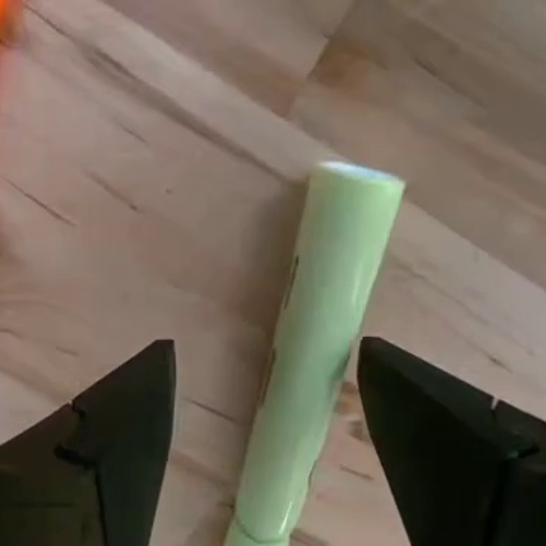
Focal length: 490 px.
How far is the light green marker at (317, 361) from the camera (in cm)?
11.0
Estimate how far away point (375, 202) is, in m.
0.10
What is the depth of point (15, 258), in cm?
12.2
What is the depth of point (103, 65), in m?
0.10
